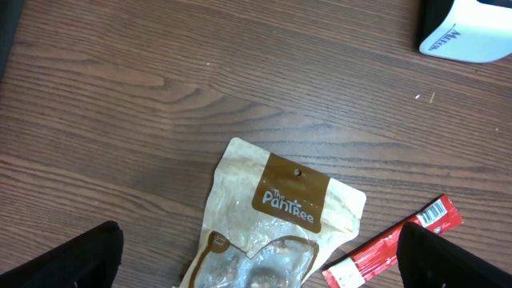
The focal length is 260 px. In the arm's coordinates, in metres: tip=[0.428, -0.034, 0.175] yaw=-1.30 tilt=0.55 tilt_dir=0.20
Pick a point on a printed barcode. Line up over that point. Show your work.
Printed barcode: pixel (434, 212)
Spot straight below the gripper: (249, 194)
Gap right in the image: about 0.198 m
Gap up in the image: about -0.019 m
Image right, in the arm's axes = (cos(yaw), sin(yaw)) = (cos(-1.30), sin(-1.30)) = (0.267, -0.964)
Image up, in the arm's axes = (-sin(yaw), cos(yaw)) = (0.964, 0.267)
Move = gap right * image right + gap up * image up = 0.198 * (0.267, -0.964) + (-0.019) * (0.964, 0.267) = (0.035, -0.196) m
New position = tip + move = (0.428, -0.034) + (0.035, -0.196) = (0.463, -0.230) m
Distance to move = sqrt(0.035^2 + (-0.196)^2) = 0.199 m
Lined up to begin with (within 0.02 m)? 0.199 >= 0.02, so no
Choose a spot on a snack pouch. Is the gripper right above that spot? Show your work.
Snack pouch: pixel (283, 212)
Spot straight below the gripper: (249, 194)
Gap right in the image: about 0.032 m
Gap up in the image: about -0.015 m
Image right, in the arm's axes = (cos(yaw), sin(yaw)) = (cos(-1.30), sin(-1.30)) = (0.267, -0.964)
Image up, in the arm's axes = (-sin(yaw), cos(yaw)) = (0.964, 0.267)
Move = gap right * image right + gap up * image up = 0.032 * (0.267, -0.964) + (-0.015) * (0.964, 0.267) = (-0.006, -0.035) m
New position = tip + move = (0.428, -0.034) + (-0.006, -0.035) = (0.422, -0.069) m
Distance to move = sqrt((-0.006)^2 + (-0.035)^2) = 0.036 m
Lined up (within 0.02 m)? 0.036 >= 0.02, so no
